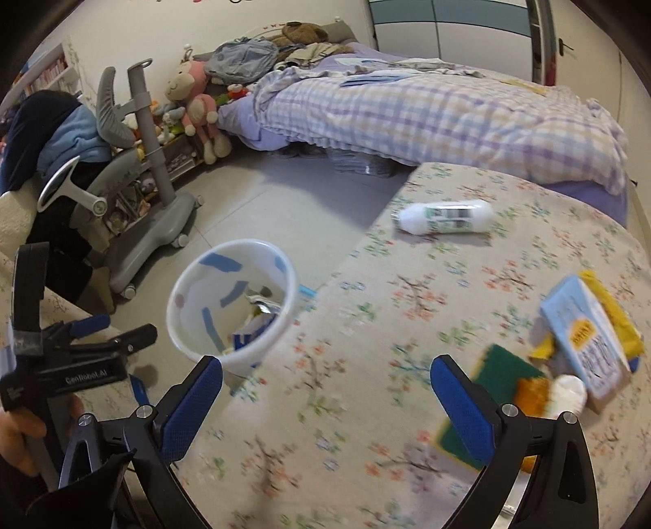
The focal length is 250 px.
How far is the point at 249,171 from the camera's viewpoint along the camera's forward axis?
121.0cm

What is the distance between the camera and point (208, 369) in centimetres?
9.1

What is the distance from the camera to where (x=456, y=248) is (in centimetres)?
24.9

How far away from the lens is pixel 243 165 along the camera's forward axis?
1284 millimetres

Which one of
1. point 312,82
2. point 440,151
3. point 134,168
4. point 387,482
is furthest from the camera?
point 134,168

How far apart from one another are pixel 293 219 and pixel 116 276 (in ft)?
2.512

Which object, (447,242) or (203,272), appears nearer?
(447,242)

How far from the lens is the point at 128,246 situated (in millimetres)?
860

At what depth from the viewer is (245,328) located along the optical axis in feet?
1.097

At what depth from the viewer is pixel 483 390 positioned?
0.073 meters

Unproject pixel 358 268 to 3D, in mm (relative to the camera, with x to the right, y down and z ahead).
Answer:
(33, -20, 268)

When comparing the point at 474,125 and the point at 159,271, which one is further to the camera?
the point at 159,271

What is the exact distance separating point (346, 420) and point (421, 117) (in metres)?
0.557

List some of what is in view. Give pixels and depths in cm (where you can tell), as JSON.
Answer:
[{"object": "white bottle", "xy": [444, 217], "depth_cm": 24.2}, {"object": "green-yellow sponge", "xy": [501, 374], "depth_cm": 13.8}, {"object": "light blue box", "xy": [586, 338]}]

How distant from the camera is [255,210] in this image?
95.1 cm

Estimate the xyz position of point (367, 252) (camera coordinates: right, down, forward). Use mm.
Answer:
(45, -39, 278)

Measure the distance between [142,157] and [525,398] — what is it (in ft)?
4.338

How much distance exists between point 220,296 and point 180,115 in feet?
4.533
